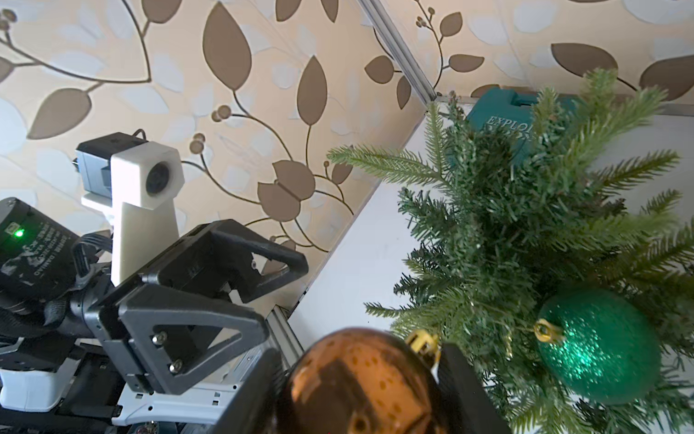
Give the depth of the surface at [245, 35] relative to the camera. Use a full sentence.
From the lens, the surface at [245, 35] is about 62.4 cm away.
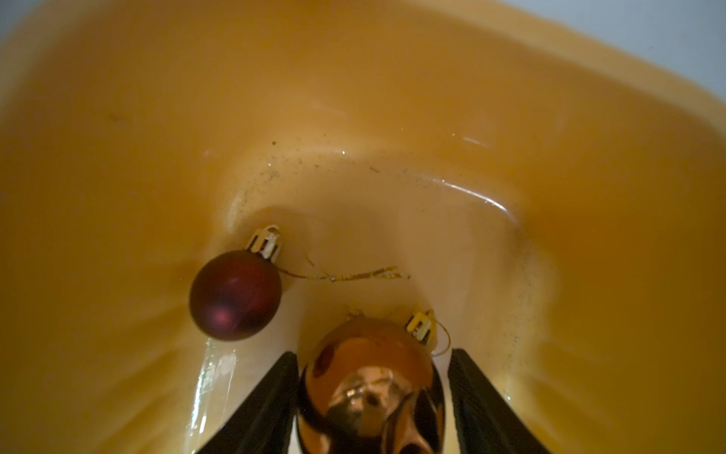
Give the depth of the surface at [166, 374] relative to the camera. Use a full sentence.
From the lens, the surface at [166, 374] is about 8.9 cm away.
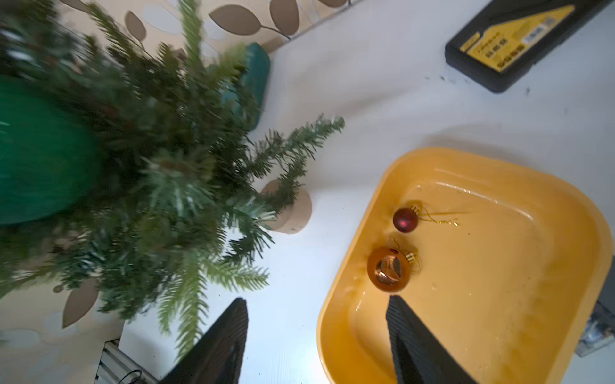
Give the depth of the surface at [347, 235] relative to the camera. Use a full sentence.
From the lens, the surface at [347, 235] is about 31.0 cm away.
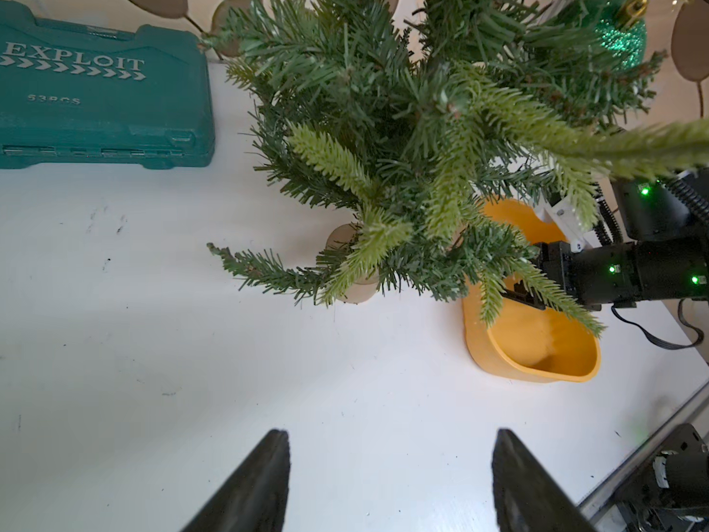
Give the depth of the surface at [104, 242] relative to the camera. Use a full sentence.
From the lens, the surface at [104, 242] is about 35.8 cm away.
